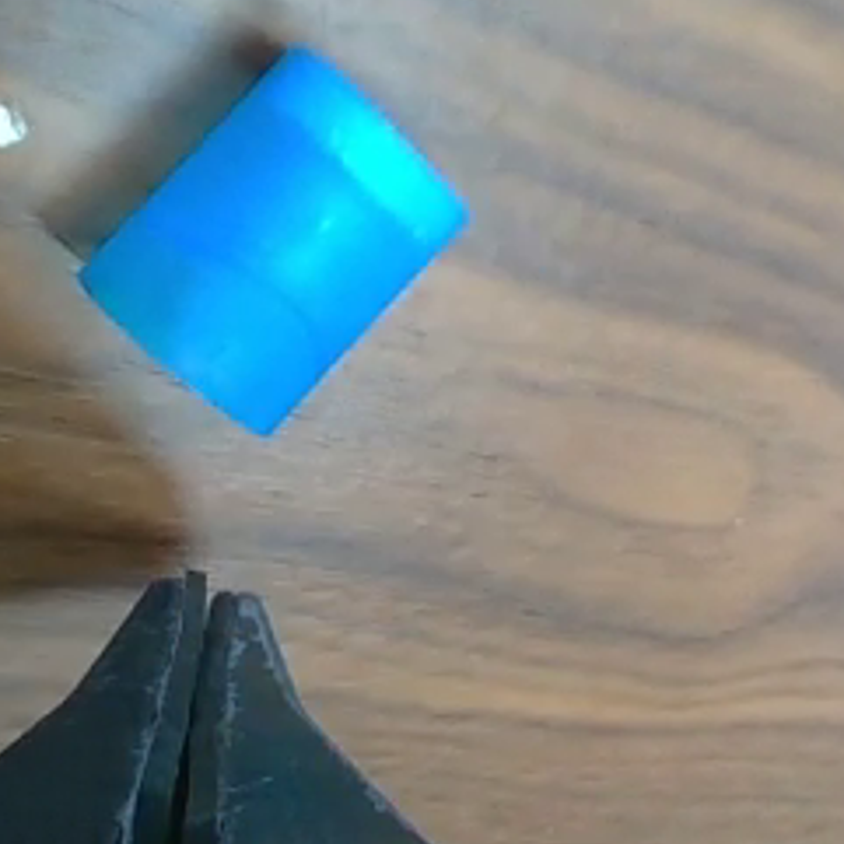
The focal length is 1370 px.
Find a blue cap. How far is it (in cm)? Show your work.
Pixel: (302, 218)
Endpoints: (161, 364), (392, 124)
Apparent size = sqrt((392 - 161)^2 + (364 - 124)^2) = 333 px
Actual size ≈ 3.1 cm
Depth = focal length * actual size / apparent size = 1370 * 3.1 / 333 = 12.8 cm
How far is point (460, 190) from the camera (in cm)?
14.6
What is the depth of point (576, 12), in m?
0.14
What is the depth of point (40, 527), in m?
0.15
